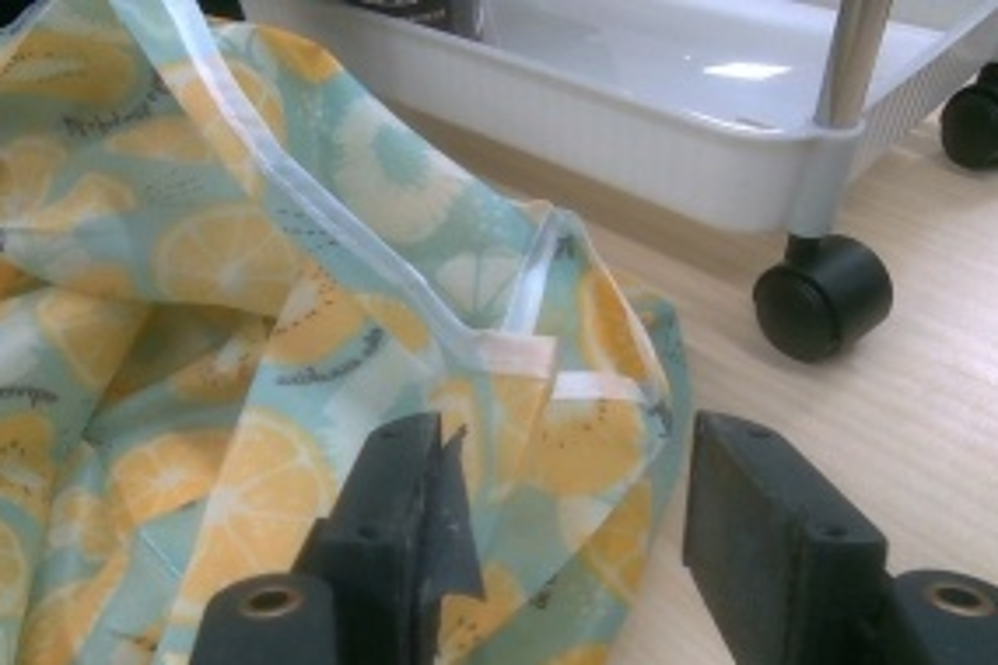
Edge to edge, how wide is the cart wheel near [824, 292] (inches)? Tell me briefly.
About 1.5 inches.
what's the real distance the cart wheel near [824, 292] to the bag near [145, 271]
Use inches. Tell me briefly.
About 8.1 inches.
